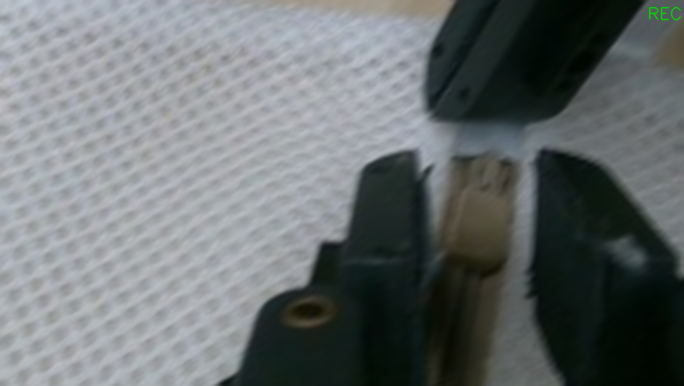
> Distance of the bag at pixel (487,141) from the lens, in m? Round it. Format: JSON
{"result_m": 0.12}
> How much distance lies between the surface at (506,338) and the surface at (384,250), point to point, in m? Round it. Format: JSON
{"result_m": 0.05}
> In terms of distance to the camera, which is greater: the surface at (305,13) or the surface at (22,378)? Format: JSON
{"result": "surface at (305,13)"}
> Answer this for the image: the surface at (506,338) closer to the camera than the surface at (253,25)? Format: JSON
{"result": true}
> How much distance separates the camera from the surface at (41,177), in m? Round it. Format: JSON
{"result_m": 0.13}
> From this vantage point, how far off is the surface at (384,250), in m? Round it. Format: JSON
{"result_m": 0.07}
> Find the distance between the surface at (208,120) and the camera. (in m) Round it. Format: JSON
{"result_m": 0.14}
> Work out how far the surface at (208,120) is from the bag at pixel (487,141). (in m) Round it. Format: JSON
{"result_m": 0.06}
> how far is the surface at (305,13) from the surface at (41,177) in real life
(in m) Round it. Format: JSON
{"result_m": 0.06}
